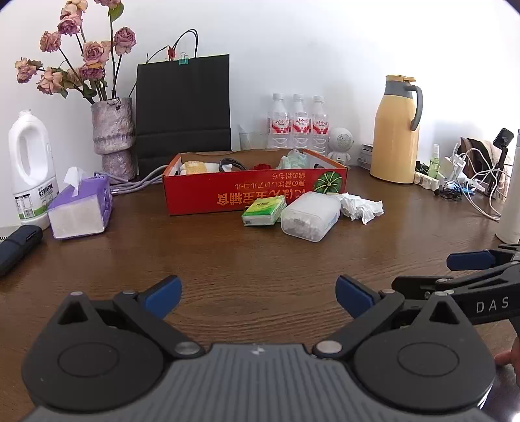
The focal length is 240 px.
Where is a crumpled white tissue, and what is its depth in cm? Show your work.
Location: (359, 208)
Opposite edges: (354, 220), (360, 196)
Size in the image = √((360 − 354)² + (220 − 196)²) = 25 px
Physical size ≈ 4.1 cm
Depth = focal length × physical size / size in the image = 240 × 4.1 / 25 = 39.4 cm
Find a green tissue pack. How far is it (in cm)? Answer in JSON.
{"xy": [263, 213], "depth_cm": 34.6}
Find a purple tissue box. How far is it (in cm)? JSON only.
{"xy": [81, 209], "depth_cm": 30.5}
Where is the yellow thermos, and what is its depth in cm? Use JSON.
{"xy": [395, 130], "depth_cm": 55.5}
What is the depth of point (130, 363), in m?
0.047
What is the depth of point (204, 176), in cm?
37.6
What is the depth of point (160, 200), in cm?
46.8
